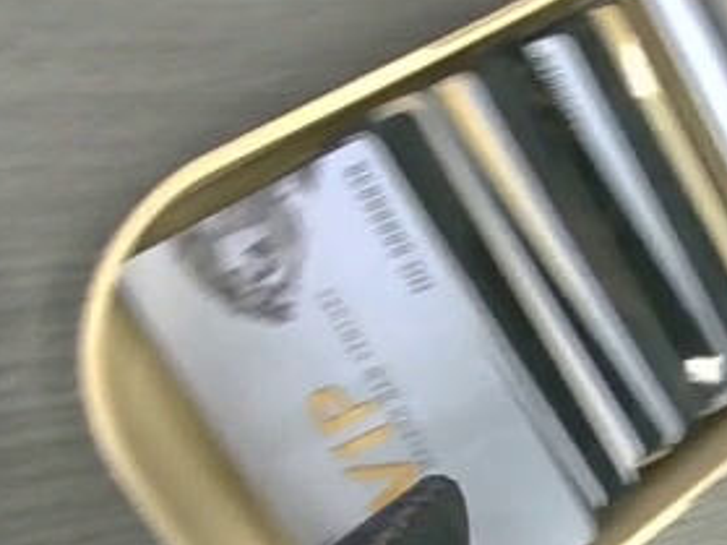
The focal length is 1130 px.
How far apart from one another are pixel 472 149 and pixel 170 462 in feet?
0.253

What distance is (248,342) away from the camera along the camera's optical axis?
20.5 cm

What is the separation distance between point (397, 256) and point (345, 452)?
0.119 ft

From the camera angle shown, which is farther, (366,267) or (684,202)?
(684,202)

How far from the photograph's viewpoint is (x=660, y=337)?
22.2 centimetres

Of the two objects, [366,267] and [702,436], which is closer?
[366,267]

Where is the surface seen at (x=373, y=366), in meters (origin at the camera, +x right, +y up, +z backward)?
(0.002, -0.017, -0.206)

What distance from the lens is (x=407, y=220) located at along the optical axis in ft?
0.677

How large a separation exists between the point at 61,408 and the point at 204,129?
60 mm

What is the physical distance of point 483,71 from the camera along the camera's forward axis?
216 mm

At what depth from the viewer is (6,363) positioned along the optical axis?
0.742ft

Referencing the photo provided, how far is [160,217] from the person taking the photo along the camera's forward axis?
204 mm

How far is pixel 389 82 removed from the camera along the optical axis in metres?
0.206

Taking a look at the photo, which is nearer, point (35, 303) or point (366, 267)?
point (366, 267)

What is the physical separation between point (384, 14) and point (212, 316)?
3.22 inches

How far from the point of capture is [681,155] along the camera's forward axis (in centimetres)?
23.0

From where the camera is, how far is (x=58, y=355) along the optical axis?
0.229 meters

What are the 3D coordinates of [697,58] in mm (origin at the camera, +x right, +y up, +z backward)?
(70, 46, -234)

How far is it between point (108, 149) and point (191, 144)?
1.5 centimetres

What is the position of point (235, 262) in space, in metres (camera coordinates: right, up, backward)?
(-0.020, 0.001, -0.204)

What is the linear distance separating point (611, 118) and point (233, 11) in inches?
3.06
